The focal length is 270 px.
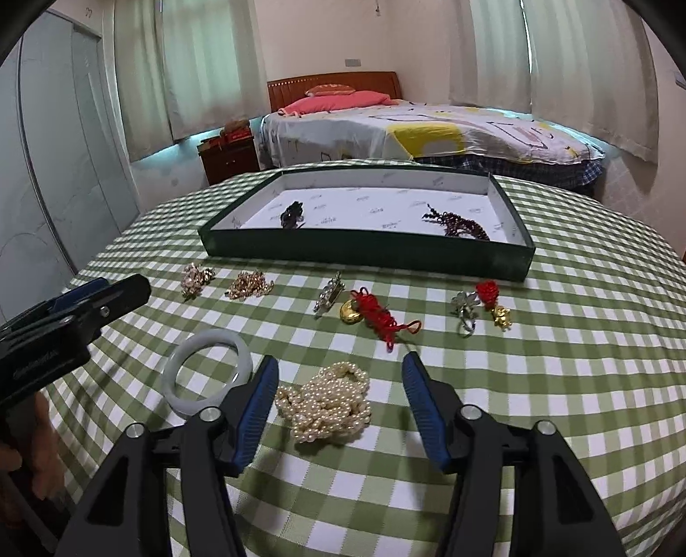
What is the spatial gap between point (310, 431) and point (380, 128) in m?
0.636

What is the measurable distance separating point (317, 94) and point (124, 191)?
6.229ft

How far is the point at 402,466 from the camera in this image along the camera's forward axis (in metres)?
0.105

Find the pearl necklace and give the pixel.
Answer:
[328, 409]

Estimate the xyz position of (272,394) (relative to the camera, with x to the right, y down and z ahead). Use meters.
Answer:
(-0.029, 0.048, 0.103)

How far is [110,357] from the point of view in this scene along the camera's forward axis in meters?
0.177

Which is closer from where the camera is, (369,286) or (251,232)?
(369,286)

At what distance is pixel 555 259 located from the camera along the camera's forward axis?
218mm

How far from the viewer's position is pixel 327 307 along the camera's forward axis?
0.657 feet

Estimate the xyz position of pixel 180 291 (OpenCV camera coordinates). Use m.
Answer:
(-0.166, 0.011, 0.245)

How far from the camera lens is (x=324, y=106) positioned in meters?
1.820

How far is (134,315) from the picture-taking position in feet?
0.727

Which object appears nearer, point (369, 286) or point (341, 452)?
point (341, 452)

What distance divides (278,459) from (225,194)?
1.661 ft

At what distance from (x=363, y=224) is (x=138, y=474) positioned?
0.290 meters

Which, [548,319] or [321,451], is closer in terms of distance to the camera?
[321,451]

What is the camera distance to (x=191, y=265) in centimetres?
25.2

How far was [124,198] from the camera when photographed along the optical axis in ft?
5.755
